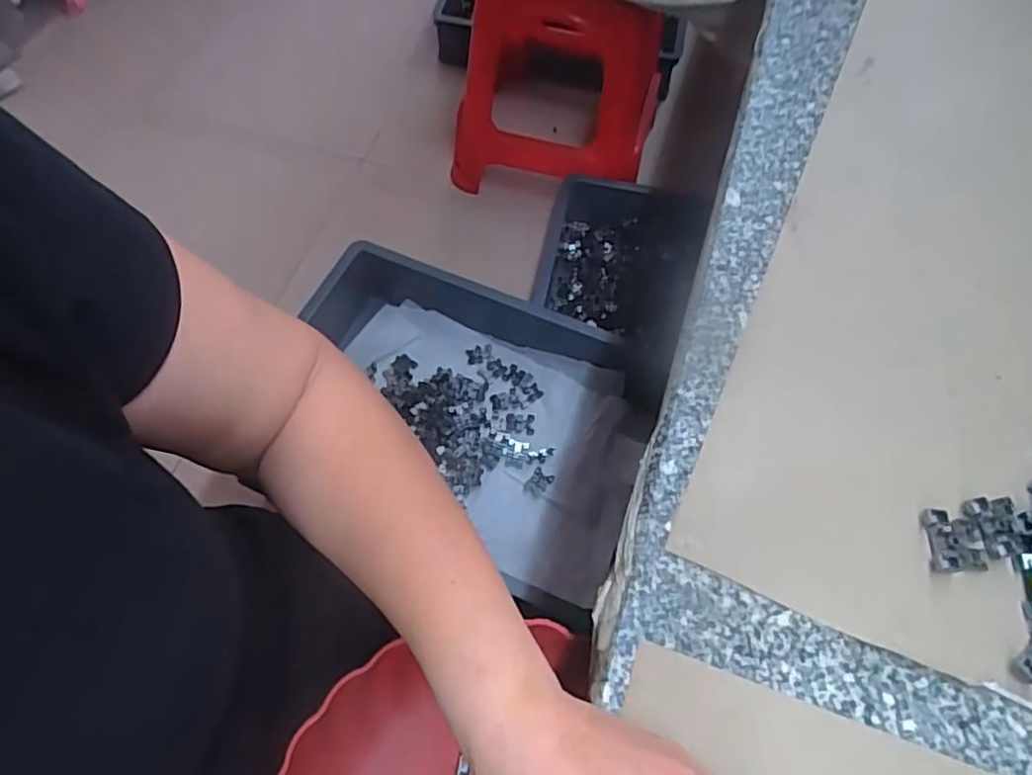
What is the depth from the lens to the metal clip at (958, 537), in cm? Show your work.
Edges: (921, 512), (987, 568)
Physical size across the line of sight: about 4.6 cm
Size in pixels = sqrt((987 - 921)^2 + (568 - 512)^2) = 87 px
Focal length: about 640 px
Depth = focal length * physical size / size in pixels = 640 * 4.6 / 87 = 33.8 cm
